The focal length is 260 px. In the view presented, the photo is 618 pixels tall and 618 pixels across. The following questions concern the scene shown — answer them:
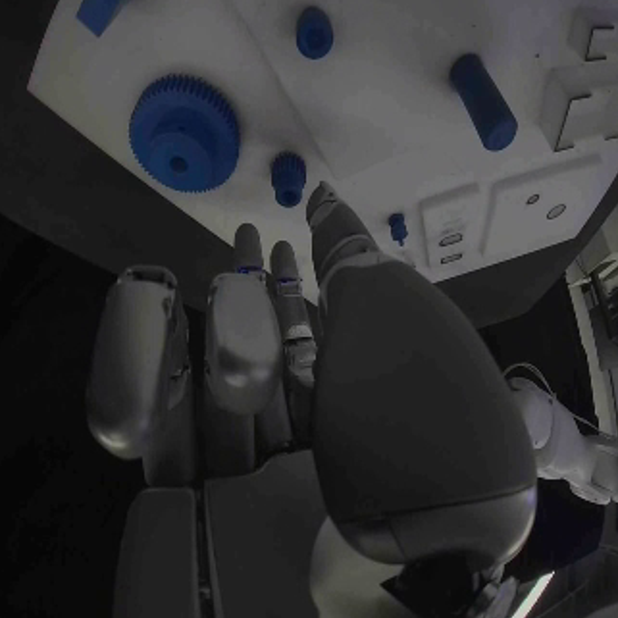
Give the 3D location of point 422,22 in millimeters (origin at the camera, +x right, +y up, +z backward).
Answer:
(43, 92, -71)

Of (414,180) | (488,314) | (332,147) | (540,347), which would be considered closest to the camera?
(332,147)

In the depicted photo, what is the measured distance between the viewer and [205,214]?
18.5 centimetres

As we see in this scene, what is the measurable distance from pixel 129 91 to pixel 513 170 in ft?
0.848

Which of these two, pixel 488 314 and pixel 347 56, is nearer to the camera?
pixel 347 56

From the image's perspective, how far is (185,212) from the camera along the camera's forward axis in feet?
0.594

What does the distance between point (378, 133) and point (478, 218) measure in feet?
0.465

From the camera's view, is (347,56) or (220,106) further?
(220,106)

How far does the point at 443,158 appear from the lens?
0.148 meters

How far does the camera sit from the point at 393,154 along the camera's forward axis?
13.3 cm

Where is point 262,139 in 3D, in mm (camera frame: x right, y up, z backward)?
(-28, 78, -136)

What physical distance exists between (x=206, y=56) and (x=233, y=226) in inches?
4.53

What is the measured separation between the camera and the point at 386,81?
96 millimetres

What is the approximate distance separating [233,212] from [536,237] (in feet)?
1.065

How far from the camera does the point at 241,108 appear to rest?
0.118 meters

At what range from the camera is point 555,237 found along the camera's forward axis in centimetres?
22.5

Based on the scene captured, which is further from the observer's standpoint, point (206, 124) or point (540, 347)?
point (540, 347)

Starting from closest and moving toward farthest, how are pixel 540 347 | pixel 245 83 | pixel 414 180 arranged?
pixel 245 83 → pixel 414 180 → pixel 540 347

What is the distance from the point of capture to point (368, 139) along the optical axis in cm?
12.4

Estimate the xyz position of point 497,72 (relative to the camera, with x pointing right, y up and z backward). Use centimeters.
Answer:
(8.9, 9.3, -8.2)

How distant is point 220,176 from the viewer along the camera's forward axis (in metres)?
0.140

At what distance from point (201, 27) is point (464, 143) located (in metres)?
0.160

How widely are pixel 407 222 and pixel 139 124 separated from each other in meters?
0.204
